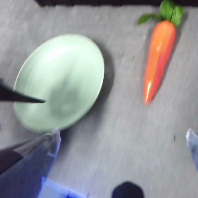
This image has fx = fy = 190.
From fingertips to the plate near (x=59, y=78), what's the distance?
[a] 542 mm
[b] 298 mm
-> b
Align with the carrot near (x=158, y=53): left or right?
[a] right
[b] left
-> a
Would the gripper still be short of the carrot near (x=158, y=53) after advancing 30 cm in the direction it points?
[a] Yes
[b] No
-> b
